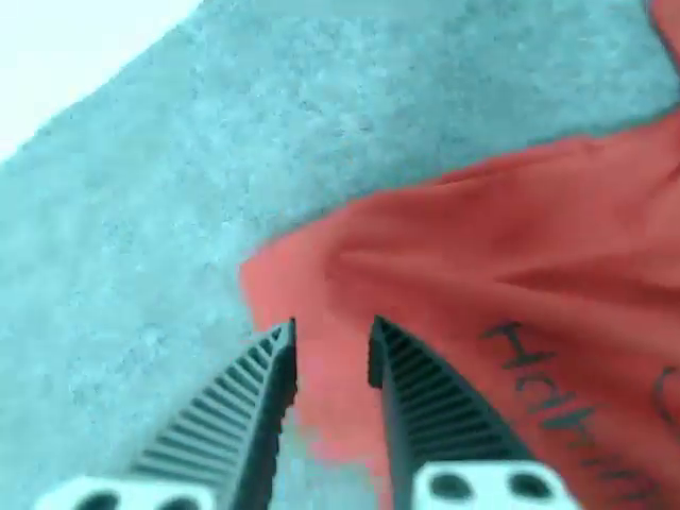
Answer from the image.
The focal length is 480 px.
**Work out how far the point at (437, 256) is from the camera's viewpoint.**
7.8in

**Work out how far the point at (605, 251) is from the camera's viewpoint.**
7.0in

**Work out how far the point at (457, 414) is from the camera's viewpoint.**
3.7in

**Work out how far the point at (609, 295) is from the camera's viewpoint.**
7.0in

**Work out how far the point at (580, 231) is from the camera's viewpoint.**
7.2in

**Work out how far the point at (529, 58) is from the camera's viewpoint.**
7.8in

